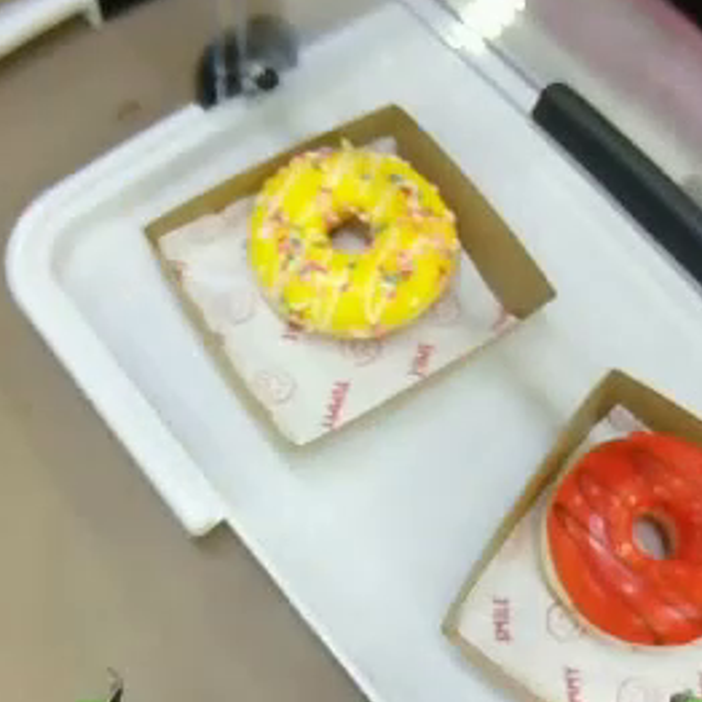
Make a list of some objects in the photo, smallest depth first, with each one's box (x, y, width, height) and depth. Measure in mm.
yellow frosted donut: [249, 145, 212, 193]; 420 mm
brown cardboard tray: [145, 104, 410, 343]; 437 mm

